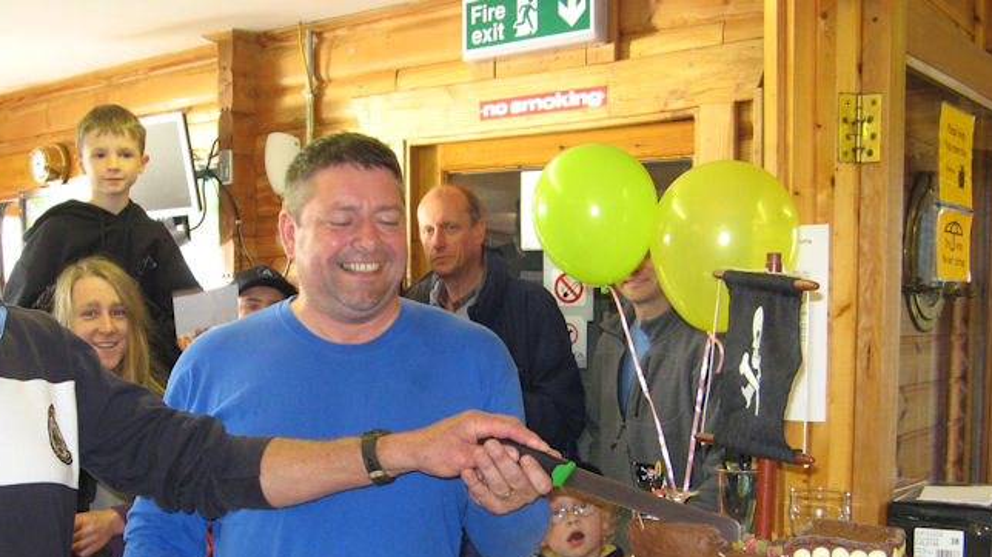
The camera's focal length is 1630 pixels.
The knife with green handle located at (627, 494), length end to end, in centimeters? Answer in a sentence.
Physically, the knife with green handle located at (627, 494) is about 29.6cm in length.

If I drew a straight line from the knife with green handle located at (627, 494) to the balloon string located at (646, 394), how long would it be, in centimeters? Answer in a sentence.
Taking depth into account, the knife with green handle located at (627, 494) and the balloon string located at (646, 394) are 42.4cm apart.

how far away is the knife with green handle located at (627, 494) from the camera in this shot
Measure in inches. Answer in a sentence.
The knife with green handle located at (627, 494) sits 75.4in from the camera.

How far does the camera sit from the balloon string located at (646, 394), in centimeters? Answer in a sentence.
Seen from the camera, the balloon string located at (646, 394) lies at a depth of 231.0cm.

